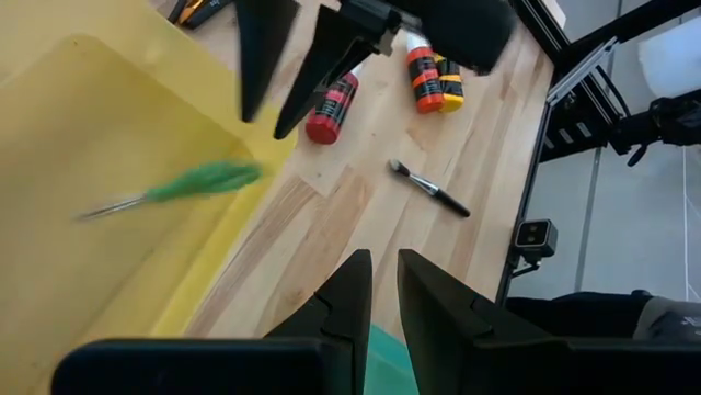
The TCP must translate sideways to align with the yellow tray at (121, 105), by 190 mm to the left.
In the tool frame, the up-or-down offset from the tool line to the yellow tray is 32 mm up.
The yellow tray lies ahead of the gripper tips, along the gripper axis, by 182 mm.
